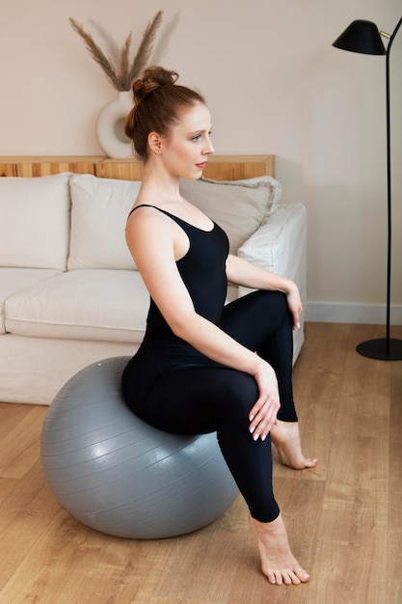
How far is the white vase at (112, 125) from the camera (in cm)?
396.3
